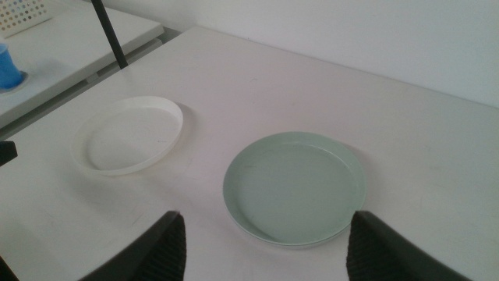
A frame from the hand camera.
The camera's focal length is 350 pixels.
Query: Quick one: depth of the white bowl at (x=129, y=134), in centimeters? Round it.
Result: 61
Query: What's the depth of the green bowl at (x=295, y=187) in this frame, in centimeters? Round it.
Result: 48
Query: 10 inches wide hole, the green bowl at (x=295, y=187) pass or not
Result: yes
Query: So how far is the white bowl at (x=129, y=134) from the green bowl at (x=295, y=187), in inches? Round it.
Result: 12
